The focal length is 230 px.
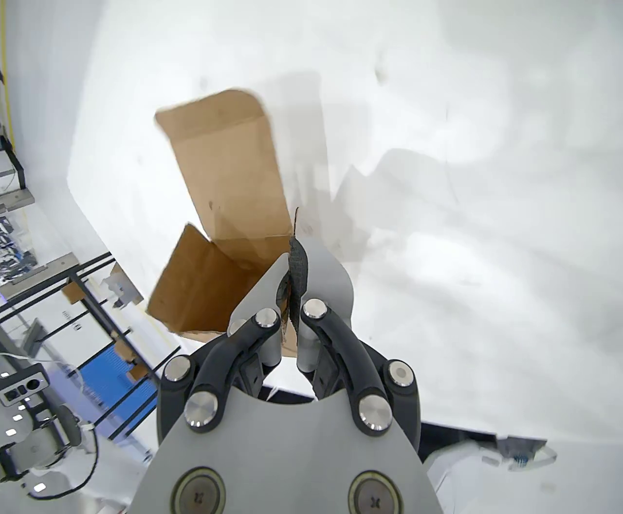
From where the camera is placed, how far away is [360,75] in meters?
0.142

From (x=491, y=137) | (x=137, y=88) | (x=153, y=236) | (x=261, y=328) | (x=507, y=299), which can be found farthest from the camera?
(x=153, y=236)

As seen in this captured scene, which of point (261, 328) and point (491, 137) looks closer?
point (261, 328)

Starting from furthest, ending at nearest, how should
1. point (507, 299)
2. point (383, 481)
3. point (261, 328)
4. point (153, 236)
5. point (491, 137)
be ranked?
point (153, 236)
point (507, 299)
point (491, 137)
point (261, 328)
point (383, 481)

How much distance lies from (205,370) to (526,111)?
18.7 cm

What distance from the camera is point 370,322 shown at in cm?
24.7

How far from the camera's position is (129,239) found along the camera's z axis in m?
0.478

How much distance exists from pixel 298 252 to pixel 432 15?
145 mm

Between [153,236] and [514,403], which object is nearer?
[514,403]

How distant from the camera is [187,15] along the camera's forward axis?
18.0 centimetres

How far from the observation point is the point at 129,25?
214mm

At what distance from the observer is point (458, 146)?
5.25 inches

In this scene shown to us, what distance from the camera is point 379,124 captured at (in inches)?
5.94

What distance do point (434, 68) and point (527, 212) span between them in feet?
0.332

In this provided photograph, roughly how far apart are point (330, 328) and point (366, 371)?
0.018m

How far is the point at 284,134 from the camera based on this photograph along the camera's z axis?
192mm

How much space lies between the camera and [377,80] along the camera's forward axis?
139 mm

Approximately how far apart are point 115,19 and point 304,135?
0.239 m

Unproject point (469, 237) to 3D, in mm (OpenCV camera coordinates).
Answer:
(123, -10, 155)

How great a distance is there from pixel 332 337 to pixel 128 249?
570mm

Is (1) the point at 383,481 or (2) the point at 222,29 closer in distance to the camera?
(1) the point at 383,481

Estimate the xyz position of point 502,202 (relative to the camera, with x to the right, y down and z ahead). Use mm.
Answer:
(130, -30, 134)

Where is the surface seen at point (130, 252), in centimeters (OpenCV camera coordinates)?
(-35.2, 0.1, 51.3)
